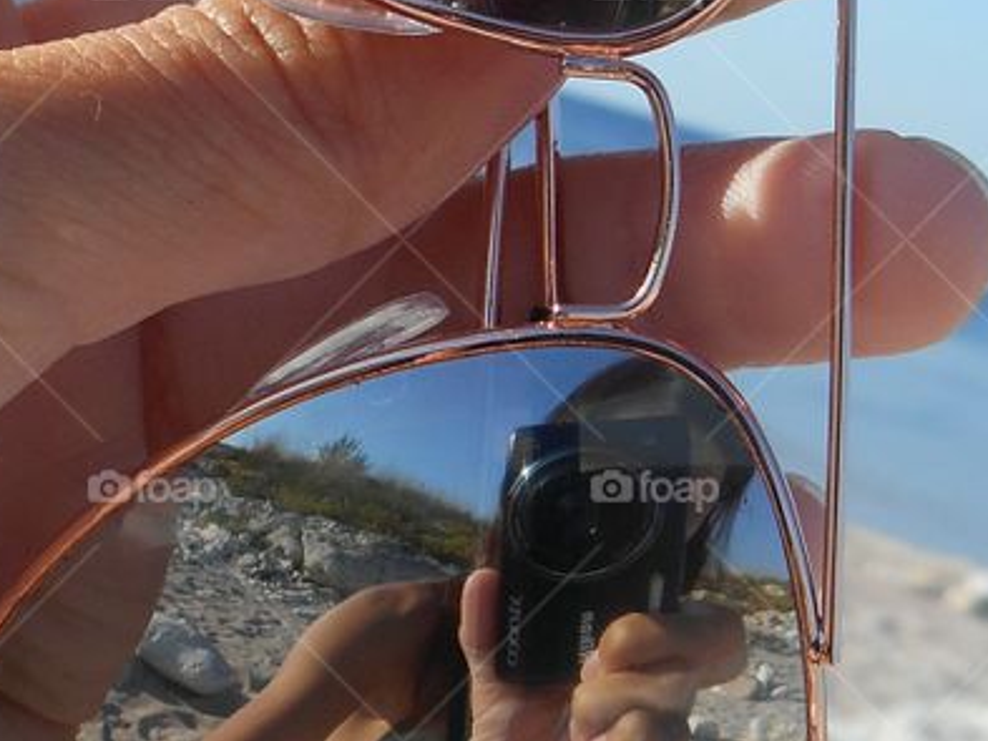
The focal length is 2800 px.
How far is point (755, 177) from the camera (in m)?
0.192
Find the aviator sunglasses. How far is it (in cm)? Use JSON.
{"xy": [433, 521], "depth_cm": 16.7}
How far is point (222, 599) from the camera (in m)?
0.172
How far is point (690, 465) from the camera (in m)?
0.169
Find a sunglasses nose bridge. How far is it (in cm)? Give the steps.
Pixel: (551, 204)
Edges: (544, 327), (637, 64)
Span in the image = √((637 - 544)² + (327 - 64)²) = 279 px
True span ≈ 1.8 cm
Depth = focal length × true span / span in the image = 2800 × 1.8 / 279 = 18.1 cm
